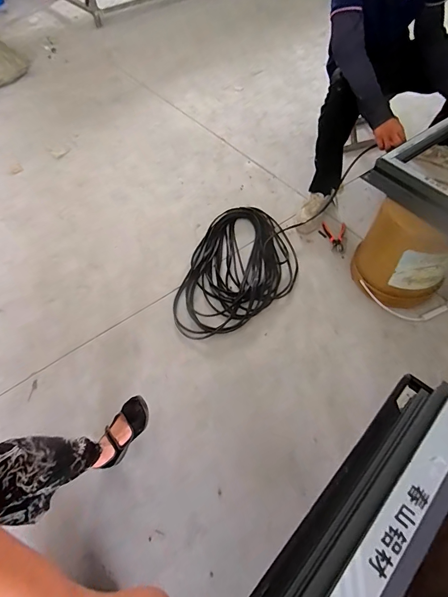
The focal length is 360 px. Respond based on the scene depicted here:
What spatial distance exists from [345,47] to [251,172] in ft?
2.12

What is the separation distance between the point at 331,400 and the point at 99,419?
0.75m

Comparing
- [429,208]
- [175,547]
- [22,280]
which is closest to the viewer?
[175,547]

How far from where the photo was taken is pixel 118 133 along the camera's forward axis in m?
2.03

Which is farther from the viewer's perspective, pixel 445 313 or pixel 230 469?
pixel 445 313

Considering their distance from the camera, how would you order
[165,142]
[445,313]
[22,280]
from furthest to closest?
1. [165,142]
2. [22,280]
3. [445,313]

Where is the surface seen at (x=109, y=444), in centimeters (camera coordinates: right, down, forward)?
(-31.9, 40.5, 99.3)

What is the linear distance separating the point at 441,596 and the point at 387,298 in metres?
1.06

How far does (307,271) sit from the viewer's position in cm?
142.3

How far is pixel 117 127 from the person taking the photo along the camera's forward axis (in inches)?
81.36

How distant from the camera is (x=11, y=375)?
1242 mm

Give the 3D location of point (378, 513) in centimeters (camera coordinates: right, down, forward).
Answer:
(12.0, 16.7, 29.1)

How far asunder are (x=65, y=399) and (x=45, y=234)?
0.81 m

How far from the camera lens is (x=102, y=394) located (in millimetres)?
1196

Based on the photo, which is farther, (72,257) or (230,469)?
(72,257)

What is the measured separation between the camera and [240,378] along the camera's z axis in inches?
48.63

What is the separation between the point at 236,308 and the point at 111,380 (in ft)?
1.68

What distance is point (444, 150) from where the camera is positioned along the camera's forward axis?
1639mm

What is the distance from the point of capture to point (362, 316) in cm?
133.2

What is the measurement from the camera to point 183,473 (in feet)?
3.52

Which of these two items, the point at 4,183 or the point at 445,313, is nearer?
the point at 445,313

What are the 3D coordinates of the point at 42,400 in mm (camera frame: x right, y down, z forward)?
(-614, 344, 1193)

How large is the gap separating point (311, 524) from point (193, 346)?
0.96 metres
